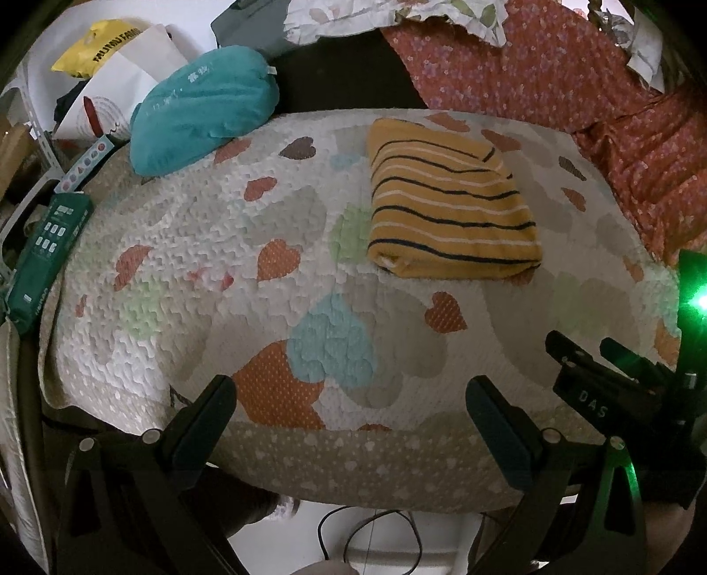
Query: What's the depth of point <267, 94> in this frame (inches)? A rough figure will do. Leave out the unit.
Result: 18
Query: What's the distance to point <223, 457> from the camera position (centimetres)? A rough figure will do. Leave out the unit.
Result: 22
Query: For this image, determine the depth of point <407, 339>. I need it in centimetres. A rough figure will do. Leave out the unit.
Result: 26
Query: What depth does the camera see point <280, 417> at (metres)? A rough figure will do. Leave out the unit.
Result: 0.23
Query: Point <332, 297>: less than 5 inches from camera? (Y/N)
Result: N
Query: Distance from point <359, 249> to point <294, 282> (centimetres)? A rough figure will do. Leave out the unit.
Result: 9
